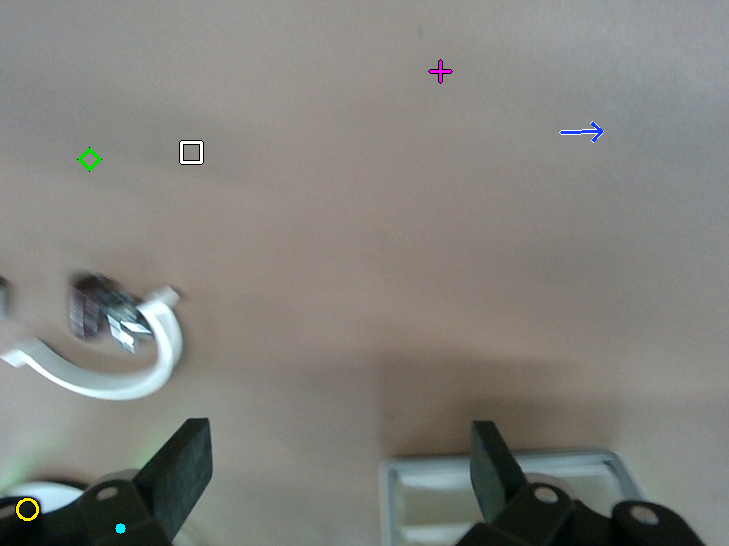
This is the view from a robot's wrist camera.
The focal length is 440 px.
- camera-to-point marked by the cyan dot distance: 9.4 centimeters
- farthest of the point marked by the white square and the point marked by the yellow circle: the point marked by the white square
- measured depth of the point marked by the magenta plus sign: 31.1 centimeters
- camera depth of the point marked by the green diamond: 35.0 centimeters
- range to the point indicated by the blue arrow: 33.1 centimeters
